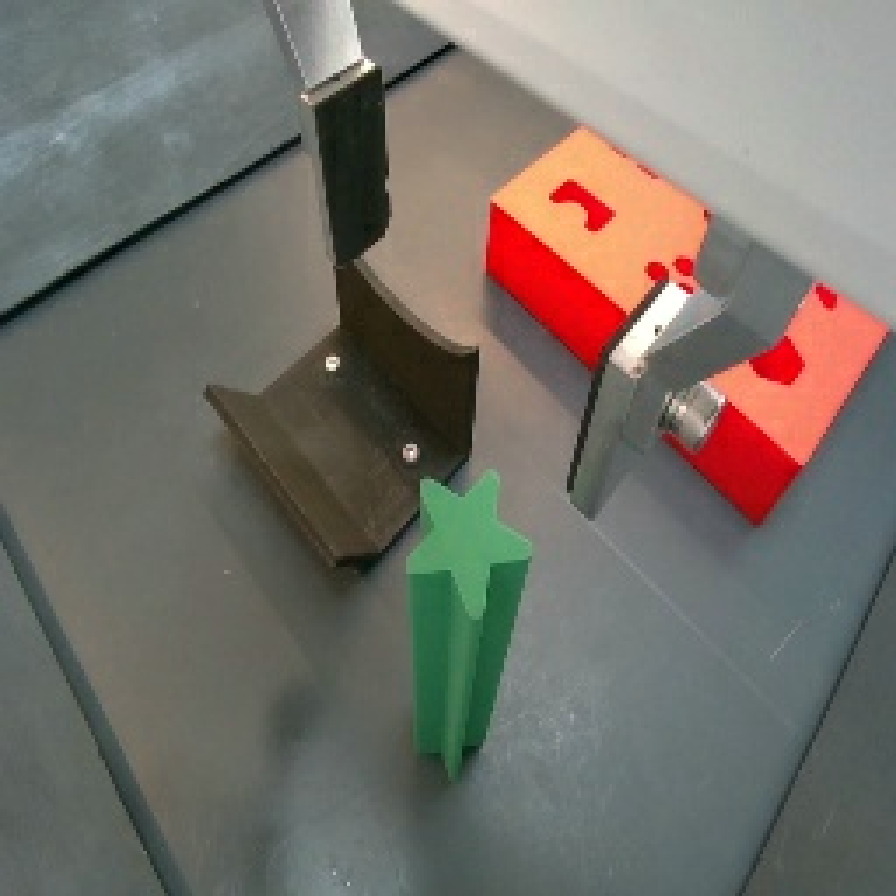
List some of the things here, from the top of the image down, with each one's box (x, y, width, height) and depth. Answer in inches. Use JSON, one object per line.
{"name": "red box", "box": [486, 130, 400, 395], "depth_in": 14.4}
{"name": "black plastic bracket", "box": [206, 262, 274, 305], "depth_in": 13.4}
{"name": "green star-shaped prism", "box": [406, 472, 126, 305], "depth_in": 5.7}

